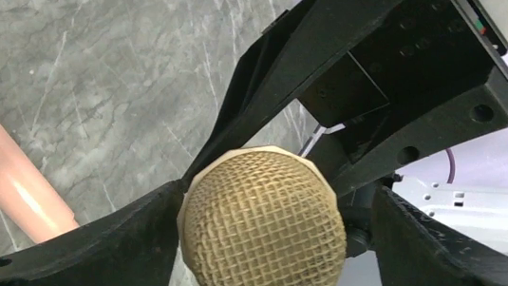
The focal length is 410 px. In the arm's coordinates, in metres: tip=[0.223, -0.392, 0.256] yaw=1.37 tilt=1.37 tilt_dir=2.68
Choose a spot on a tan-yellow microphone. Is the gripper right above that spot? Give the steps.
Tan-yellow microphone: at (259, 220)
Where the gripper would land: (17, 236)
Error right in the image ≈ -0.034 m, after correcting for the viewing angle (in raw pixels, the point is right of the landing spot)
Error up in the image ≈ -0.017 m, after correcting for the viewing angle (in raw pixels, the point is above the landing spot)
Image right, in the arm's axes = (cos(yaw), sin(yaw)) = (cos(1.37), sin(1.37)) = (0.199, 0.980)
Image up, in the arm's axes = (-sin(yaw), cos(yaw)) = (-0.980, 0.199)
Move = error right × image right + error up × image up = -0.034 × (0.199, 0.980) + (-0.017) × (-0.980, 0.199) = (0.010, -0.037) m
Goal = tip + move = (0.223, -0.392) + (0.010, -0.037) = (0.233, -0.429) m
Length of the move = √(0.010² + (-0.037)²) = 0.038 m
Lined up (within 0.02 m)? 0.038 ≥ 0.02, so no
